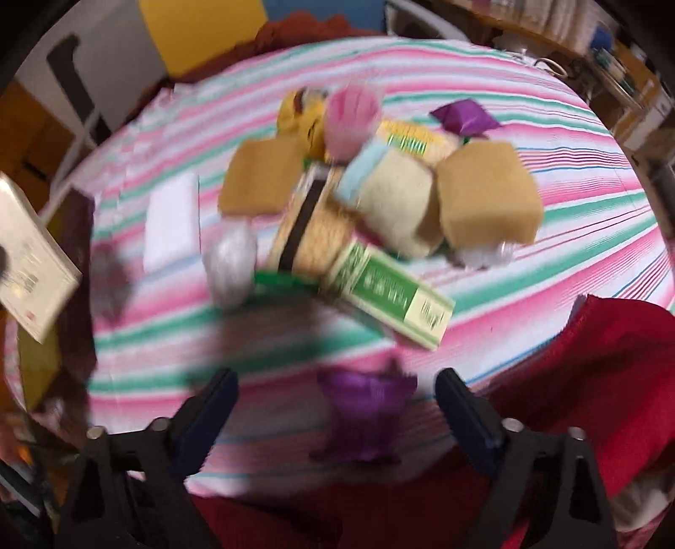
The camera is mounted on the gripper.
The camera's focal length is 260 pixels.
width of the green box in scene (centimeters): 3.0
the white card observed depth (centimeters): 19.2
camera depth of the pink cup (centimeters): 12.6
farther one between the cracker pack and the cream mitt: cracker pack
est. distance the purple packet at (363,405) to the pink cup at (350,114) (centimeters): 17.0
